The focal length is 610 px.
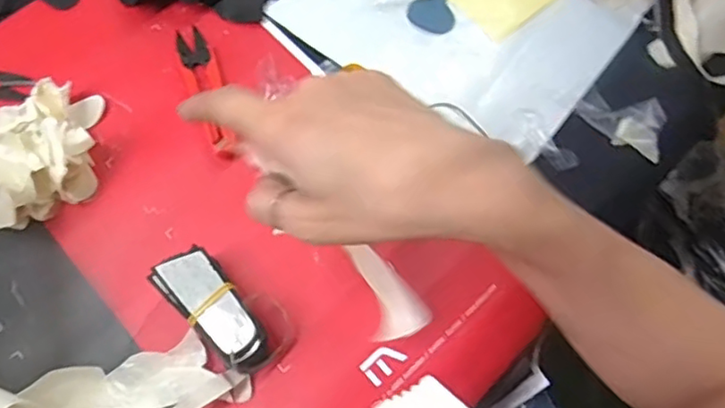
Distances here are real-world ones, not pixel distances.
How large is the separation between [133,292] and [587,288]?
0.272 metres

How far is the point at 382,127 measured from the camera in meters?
0.254

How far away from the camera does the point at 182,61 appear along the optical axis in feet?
1.486

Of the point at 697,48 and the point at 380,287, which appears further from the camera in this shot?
the point at 697,48

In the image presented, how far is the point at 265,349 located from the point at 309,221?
16.1 centimetres

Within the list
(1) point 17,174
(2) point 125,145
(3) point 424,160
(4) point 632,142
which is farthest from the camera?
(4) point 632,142

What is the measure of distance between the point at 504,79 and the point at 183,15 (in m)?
0.260

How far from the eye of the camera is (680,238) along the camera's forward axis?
4.062 ft

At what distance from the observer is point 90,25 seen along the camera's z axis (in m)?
0.458

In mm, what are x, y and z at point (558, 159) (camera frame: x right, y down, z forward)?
(138, -33, 461)

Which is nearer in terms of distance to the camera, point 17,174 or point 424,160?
point 424,160

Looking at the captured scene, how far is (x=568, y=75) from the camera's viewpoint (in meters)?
0.497

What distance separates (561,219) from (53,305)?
1.042ft

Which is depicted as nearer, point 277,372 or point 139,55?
point 277,372

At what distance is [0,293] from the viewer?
1.255 feet

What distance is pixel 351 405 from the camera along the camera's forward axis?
392 millimetres

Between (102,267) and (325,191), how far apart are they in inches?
8.59

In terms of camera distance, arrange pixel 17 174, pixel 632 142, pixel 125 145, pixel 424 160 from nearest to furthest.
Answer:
pixel 424 160
pixel 17 174
pixel 125 145
pixel 632 142

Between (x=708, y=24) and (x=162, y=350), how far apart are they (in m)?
0.469

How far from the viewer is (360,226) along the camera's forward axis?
0.258 meters

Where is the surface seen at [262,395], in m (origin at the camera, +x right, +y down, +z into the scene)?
(-0.064, 0.119, 0.388)

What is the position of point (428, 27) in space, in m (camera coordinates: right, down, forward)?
(0.052, -0.144, 0.500)

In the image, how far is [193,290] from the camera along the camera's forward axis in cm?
36.9
